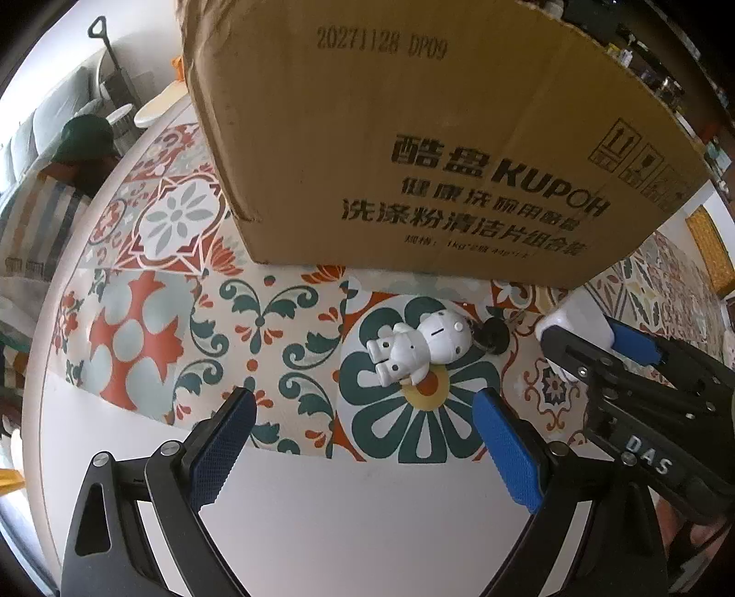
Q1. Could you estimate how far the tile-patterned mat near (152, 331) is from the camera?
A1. In this image, the depth of the tile-patterned mat near (152, 331) is roughly 13 cm.

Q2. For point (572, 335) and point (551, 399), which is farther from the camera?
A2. Of point (572, 335) and point (551, 399), the camera is farther from point (551, 399).

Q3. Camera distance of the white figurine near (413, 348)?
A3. The white figurine near (413, 348) is at a depth of 13 cm.

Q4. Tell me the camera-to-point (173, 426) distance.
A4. From the lens, point (173, 426) is about 12 cm away.

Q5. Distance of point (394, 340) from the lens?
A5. Point (394, 340) is at a depth of 13 cm.

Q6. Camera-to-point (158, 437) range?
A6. Looking through the camera, point (158, 437) is about 11 cm away.

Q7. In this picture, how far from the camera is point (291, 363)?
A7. The estimated depth of point (291, 363) from the camera is 14 cm.

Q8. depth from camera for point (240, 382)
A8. The camera sees point (240, 382) at a depth of 13 cm.

